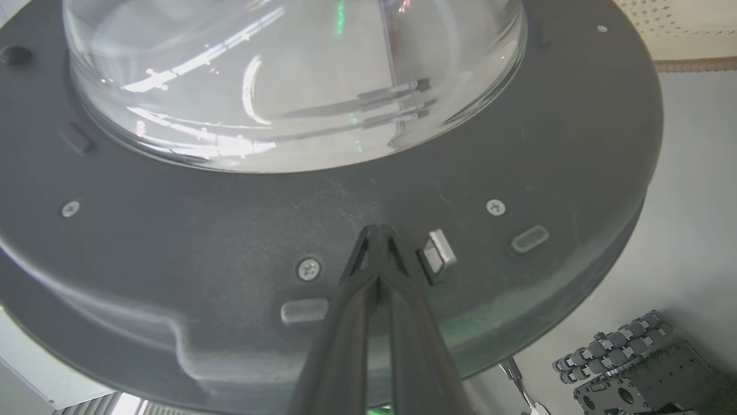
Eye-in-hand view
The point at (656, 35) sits 25 centimeters from the camera.
